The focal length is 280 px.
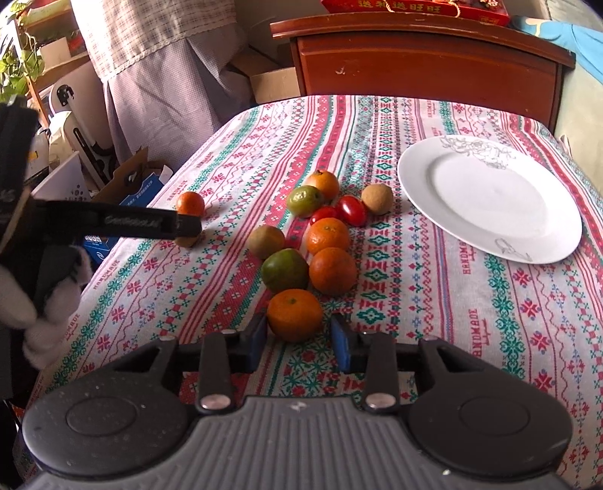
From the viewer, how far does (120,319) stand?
8.02 inches

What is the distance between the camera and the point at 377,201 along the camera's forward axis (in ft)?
0.754

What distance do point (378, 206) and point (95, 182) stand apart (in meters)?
0.832

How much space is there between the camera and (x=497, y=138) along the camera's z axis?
1.013 feet

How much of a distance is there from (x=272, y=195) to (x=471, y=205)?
20.2cm

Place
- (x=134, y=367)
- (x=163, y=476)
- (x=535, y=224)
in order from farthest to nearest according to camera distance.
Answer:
(x=535, y=224)
(x=134, y=367)
(x=163, y=476)

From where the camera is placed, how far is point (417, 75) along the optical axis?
1.133ft

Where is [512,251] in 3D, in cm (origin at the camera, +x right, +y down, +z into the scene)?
(16.5, -0.2, 17.1)

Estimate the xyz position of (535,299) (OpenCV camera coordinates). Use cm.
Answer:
(17.8, 3.4, 15.3)

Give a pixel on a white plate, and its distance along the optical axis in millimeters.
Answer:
[490,196], 230 millimeters

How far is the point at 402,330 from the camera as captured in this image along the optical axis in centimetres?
16.2

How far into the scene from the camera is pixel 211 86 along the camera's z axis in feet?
1.683

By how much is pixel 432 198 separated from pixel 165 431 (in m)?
0.255

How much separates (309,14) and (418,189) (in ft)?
2.454

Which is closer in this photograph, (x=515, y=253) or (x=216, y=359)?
(x=216, y=359)

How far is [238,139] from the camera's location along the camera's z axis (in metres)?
0.414

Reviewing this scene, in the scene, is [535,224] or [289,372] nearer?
[289,372]

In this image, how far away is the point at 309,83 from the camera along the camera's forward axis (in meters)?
0.412
